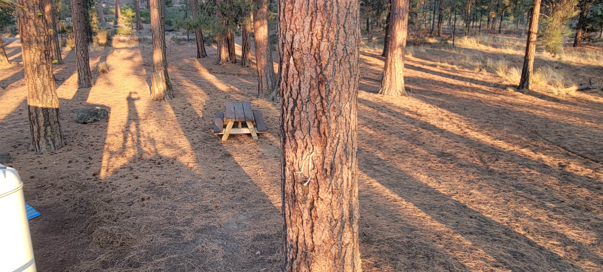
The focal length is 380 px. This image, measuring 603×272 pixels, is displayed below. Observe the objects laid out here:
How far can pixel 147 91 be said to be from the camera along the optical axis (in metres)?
10.5

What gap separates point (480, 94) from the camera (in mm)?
10996

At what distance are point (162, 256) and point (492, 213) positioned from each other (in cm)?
366

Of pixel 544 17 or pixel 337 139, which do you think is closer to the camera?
pixel 337 139

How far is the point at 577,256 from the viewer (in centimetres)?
363

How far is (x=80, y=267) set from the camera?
3.34m

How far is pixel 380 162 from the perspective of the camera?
618 centimetres

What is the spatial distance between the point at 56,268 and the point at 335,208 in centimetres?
260

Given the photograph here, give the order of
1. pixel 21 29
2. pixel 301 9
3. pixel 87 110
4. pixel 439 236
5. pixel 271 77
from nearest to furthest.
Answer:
pixel 301 9 → pixel 439 236 → pixel 21 29 → pixel 87 110 → pixel 271 77

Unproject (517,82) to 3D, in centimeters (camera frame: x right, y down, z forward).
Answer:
(705, -176, 1260)

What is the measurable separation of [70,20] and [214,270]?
39.3 metres

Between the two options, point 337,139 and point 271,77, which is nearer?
point 337,139

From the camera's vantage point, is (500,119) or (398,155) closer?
(398,155)

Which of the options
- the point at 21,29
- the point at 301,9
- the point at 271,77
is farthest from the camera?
the point at 271,77

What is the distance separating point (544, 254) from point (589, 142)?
4206 mm

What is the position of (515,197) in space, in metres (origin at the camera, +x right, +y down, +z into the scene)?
(2.68, 0.76, 4.88)

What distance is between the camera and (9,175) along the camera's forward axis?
6.07 ft

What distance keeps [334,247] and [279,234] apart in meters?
1.43

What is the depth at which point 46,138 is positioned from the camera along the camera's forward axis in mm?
5908

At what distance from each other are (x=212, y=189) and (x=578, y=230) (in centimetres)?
420

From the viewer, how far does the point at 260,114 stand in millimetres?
7819

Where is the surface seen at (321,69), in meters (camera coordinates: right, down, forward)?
(0.12, -0.41, 2.35)

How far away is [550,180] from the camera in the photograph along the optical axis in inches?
210
